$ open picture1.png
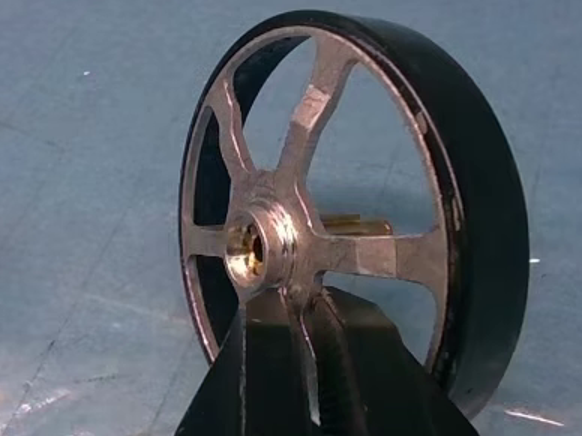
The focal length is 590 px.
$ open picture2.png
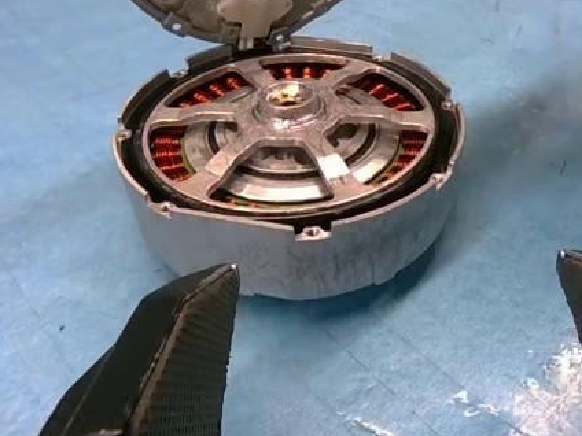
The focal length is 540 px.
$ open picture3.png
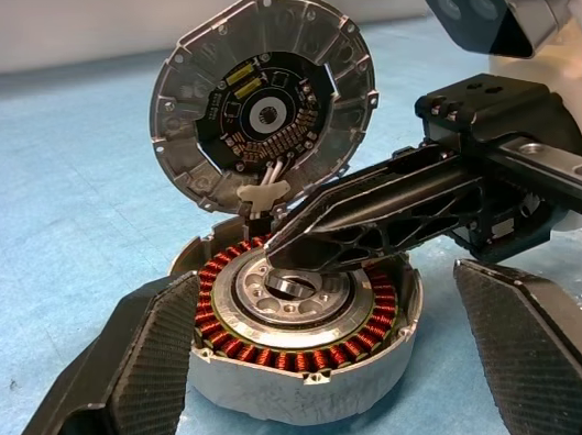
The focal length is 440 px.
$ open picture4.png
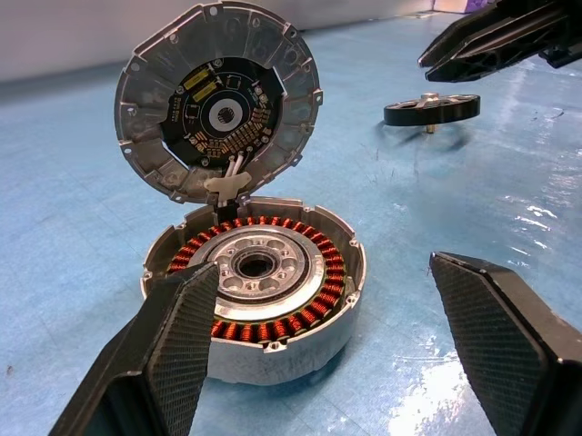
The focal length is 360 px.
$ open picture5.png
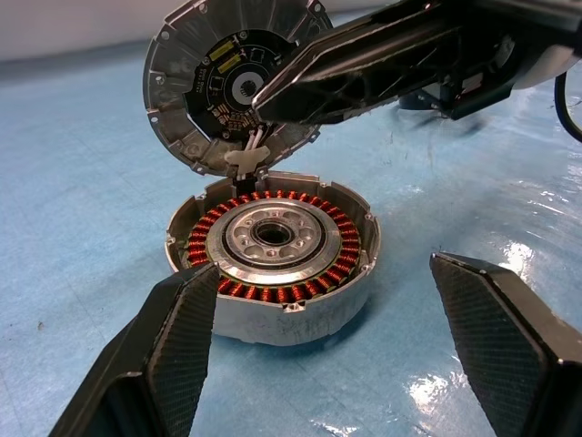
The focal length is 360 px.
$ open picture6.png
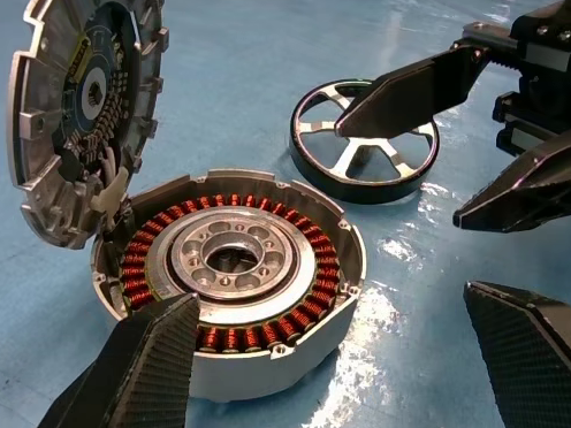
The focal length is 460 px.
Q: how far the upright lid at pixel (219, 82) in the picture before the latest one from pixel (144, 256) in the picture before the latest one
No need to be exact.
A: About 0.10 m, straight-line.
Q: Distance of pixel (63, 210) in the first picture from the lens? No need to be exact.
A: 0.19 m or so.
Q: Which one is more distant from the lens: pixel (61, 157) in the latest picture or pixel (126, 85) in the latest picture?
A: It's pixel (126, 85) in the latest picture.
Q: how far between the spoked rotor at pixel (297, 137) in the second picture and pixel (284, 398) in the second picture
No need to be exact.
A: 0.06 m or so.
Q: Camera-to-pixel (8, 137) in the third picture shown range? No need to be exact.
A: I'd estimate 0.34 m.
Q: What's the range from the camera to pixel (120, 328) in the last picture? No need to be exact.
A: It's about 0.08 m away.
